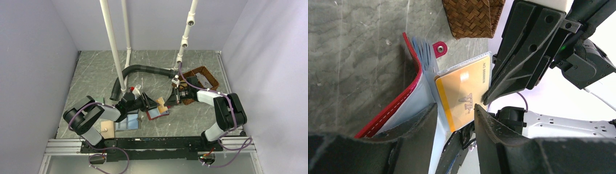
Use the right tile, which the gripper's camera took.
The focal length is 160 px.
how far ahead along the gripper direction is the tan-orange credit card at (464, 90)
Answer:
1.2 centimetres.
